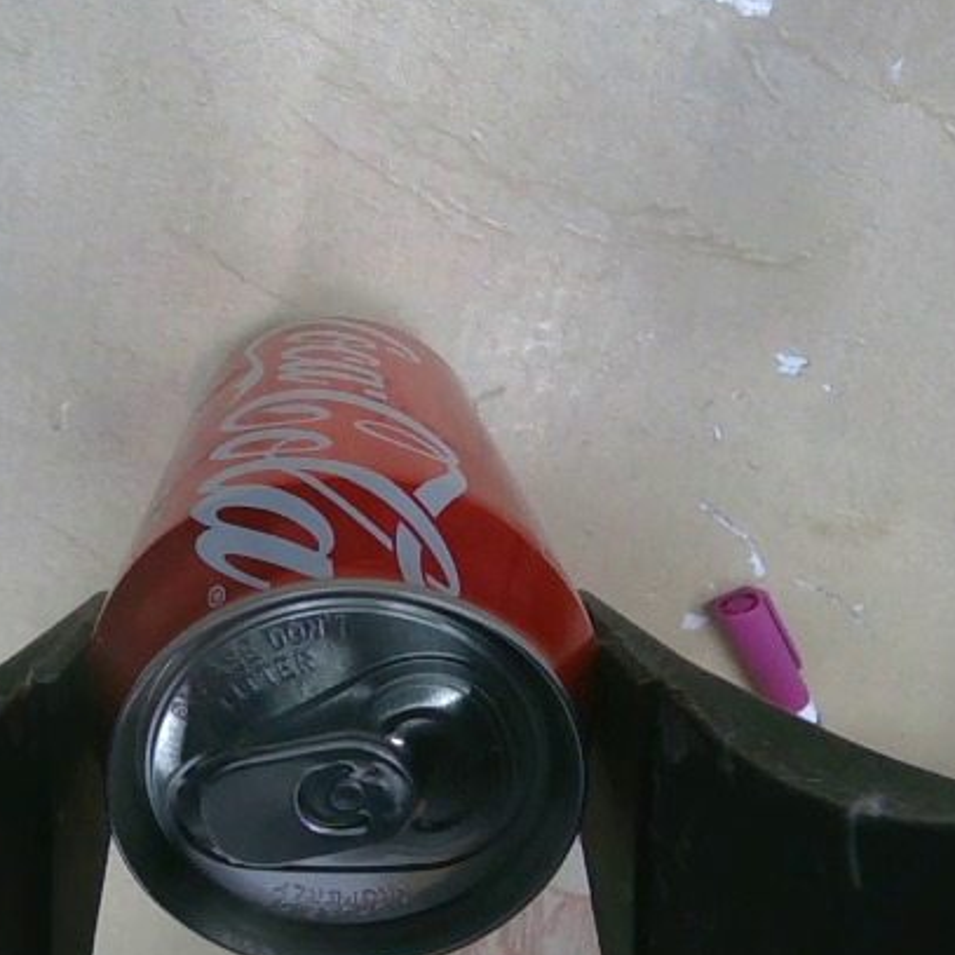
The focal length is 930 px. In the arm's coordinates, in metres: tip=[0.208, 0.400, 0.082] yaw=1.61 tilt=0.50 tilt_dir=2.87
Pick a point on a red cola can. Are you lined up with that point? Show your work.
Red cola can: at (346, 637)
Going straight down, the gripper lands at: (299, 458)
Gap right in the picture: about -0.007 m, after correcting for the viewing angle (in raw pixels, the point is right of the landing spot)
Gap up in the picture: about 0.025 m, after correcting for the viewing angle (in raw pixels, the point is below the landing spot)
Picture right, in the arm's axes = (cos(yaw), sin(yaw)) = (cos(1.61), sin(1.61)) = (-0.039, 0.999)
Picture up, in the arm's axes = (-sin(yaw), cos(yaw)) = (-0.999, -0.039)
Move = gap right * picture right + gap up * picture up = -0.007 * (-0.039, 0.999) + 0.025 * (-0.999, -0.039) = (-0.025, -0.008) m
New position = tip + move = (0.208, 0.400) + (-0.025, -0.008) = (0.183, 0.392) m
Length of the move = sqrt((-0.025)^2 + (-0.008)^2) = 0.026 m
Lined up (within 0.02 m)? 0.026 >= 0.02, so no
